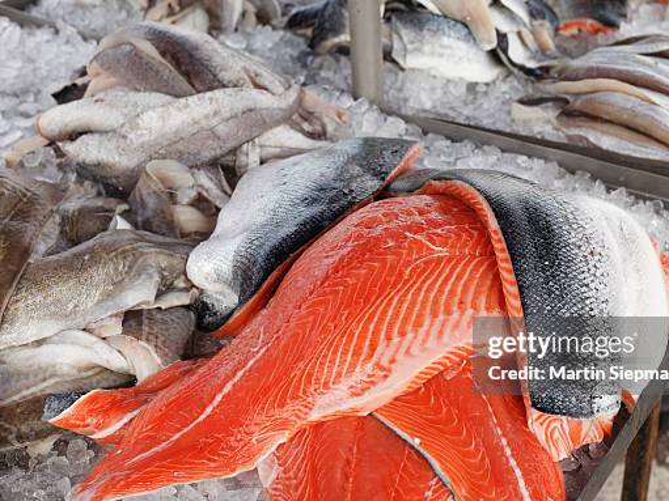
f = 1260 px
**Question:** If you measured straight from the fish tail at (x=119, y=404) to the salmon fillet at (x=318, y=348) with a ruler, what would you get (meters)?
**Answer:** 0.25 m

